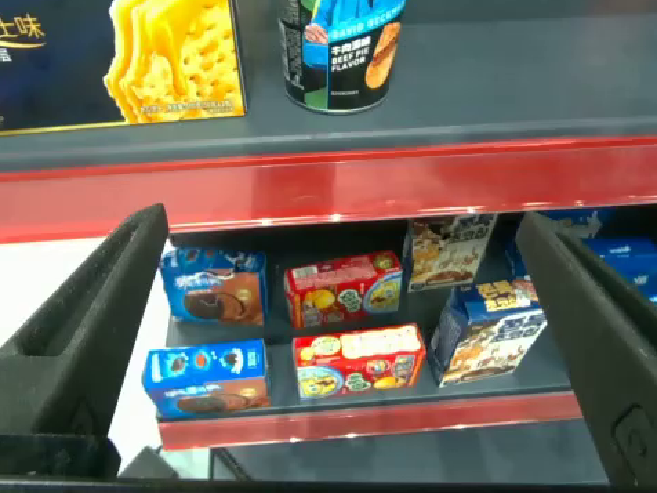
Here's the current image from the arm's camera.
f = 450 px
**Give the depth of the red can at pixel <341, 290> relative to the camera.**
Close to 60.1 cm.

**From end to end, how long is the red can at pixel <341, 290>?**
I make the red can at pixel <341, 290> about 15.4 cm.

